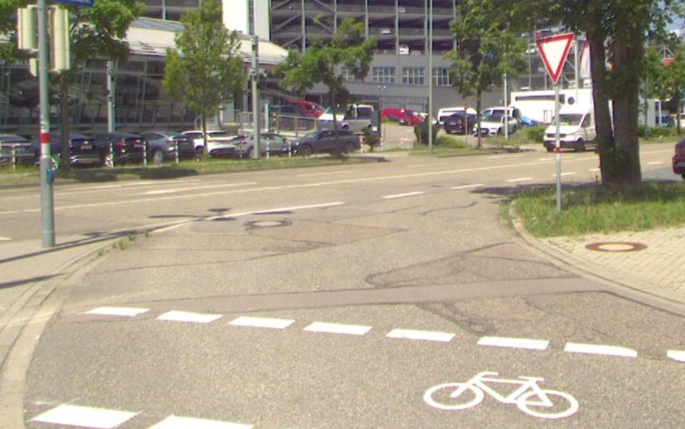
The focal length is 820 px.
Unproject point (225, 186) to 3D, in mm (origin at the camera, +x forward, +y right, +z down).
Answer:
(22728, -3198, -760)

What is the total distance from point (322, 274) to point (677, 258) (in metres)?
4.22

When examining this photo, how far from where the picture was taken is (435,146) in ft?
158

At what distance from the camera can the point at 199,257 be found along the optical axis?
10.4 m

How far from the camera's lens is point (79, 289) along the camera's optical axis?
27.7 feet

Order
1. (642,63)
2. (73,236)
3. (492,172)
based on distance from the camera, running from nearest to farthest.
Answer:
(73,236) → (642,63) → (492,172)

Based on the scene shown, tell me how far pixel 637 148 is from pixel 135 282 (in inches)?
404

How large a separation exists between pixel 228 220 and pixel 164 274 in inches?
200

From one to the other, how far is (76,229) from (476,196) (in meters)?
8.88

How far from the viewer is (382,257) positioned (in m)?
10.3

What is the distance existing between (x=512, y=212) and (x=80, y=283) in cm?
785

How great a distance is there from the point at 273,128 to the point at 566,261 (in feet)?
146

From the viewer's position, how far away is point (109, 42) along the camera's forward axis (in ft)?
90.3

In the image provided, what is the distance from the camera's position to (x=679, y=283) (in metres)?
8.33

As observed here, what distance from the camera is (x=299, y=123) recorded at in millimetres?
52317

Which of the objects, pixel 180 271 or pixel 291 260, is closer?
pixel 180 271

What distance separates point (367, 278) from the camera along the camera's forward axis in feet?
29.5

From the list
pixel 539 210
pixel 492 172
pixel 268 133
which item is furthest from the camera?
pixel 268 133

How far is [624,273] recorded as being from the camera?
8.95 m

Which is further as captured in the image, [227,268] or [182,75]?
[182,75]

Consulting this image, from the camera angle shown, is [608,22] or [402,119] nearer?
[608,22]

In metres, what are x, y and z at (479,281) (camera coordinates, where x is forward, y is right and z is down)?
(8.58, 1.43, 0.66)

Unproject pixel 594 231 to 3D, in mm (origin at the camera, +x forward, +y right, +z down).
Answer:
(11865, 3681, 231)
